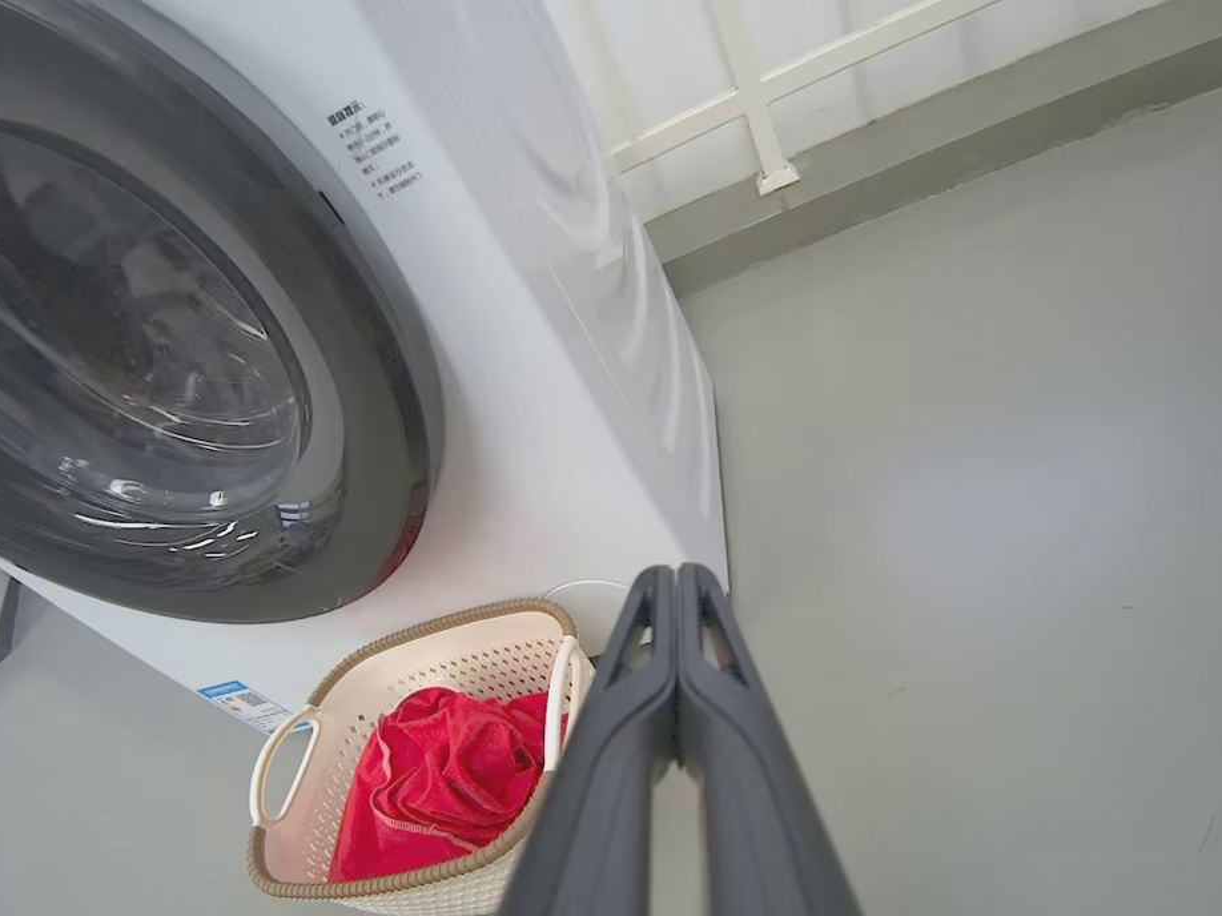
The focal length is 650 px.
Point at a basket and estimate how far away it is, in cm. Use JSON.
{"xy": [497, 650], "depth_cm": 64.8}
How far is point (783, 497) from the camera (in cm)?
77.7
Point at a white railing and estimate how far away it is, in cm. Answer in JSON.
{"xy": [744, 101], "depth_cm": 117.9}
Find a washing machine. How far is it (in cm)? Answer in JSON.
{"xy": [296, 428], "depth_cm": 49.4}
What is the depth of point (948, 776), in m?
0.489
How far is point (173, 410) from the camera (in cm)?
51.9
